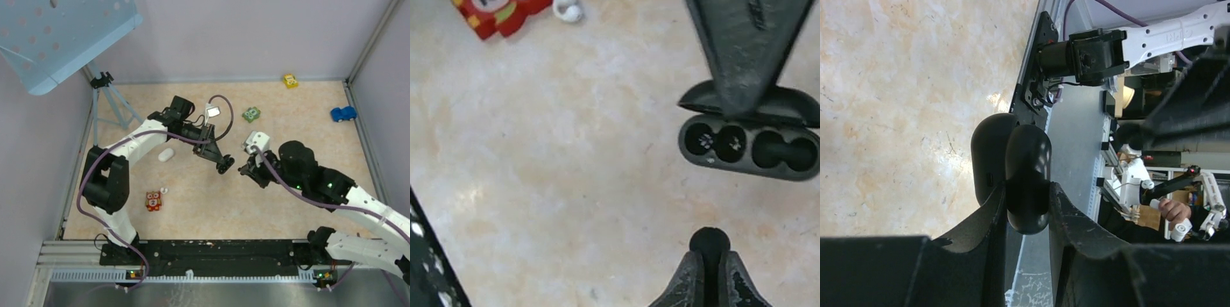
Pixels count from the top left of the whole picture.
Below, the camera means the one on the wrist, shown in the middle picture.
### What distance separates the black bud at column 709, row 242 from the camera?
Roughly 14.3 cm from the viewpoint.

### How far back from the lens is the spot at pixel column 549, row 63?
It's 44.0 cm away.

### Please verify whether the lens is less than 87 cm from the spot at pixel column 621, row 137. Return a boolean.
true

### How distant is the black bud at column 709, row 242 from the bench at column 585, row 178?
Best guess: 26.3 cm.

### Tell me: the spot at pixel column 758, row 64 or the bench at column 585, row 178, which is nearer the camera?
It's the spot at pixel column 758, row 64.

